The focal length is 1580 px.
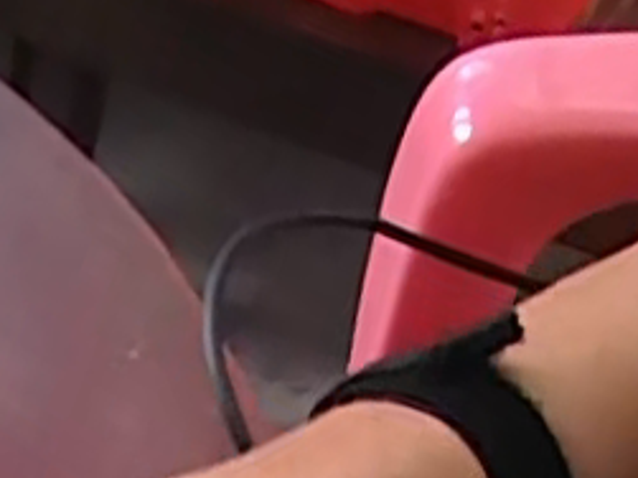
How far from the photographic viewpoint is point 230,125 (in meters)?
0.94

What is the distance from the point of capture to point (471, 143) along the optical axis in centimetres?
50.0

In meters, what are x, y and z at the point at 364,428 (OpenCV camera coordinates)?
(0.008, 0.033, 0.278)

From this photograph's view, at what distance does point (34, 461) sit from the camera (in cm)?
43.1

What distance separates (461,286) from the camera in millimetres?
512

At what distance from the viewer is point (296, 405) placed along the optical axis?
1096mm

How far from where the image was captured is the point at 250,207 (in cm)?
100.4

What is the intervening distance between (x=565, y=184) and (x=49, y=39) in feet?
1.79

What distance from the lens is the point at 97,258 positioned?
0.48 metres

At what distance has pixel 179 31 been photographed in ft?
2.96

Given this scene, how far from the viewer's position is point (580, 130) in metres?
0.48

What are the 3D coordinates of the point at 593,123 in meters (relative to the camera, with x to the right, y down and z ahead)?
(0.085, -0.036, 0.487)

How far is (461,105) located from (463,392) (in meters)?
0.24

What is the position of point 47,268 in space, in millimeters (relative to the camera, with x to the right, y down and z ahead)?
(-82, 9, 478)
